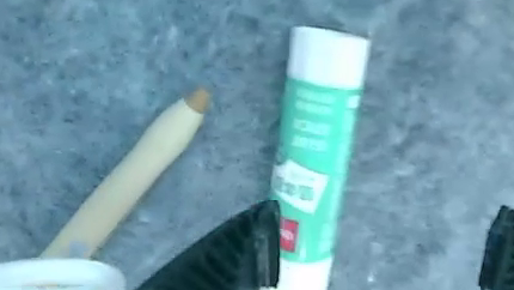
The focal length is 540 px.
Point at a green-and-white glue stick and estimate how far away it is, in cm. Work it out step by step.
Position in the image: (314, 162)
Opposite edges: (271, 176), (343, 188)
Size in pixels = sqrt((343 - 271)^2 + (188 - 176)^2) = 73 px
Physical size ≈ 1.9 cm
Distance = focal length * physical size / size in pixels = 540 * 1.9 / 73 = 14.1 cm
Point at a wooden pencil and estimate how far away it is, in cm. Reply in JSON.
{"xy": [130, 174], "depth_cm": 14.6}
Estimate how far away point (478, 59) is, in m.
0.145
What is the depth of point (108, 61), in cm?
14.8
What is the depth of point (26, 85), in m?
0.150
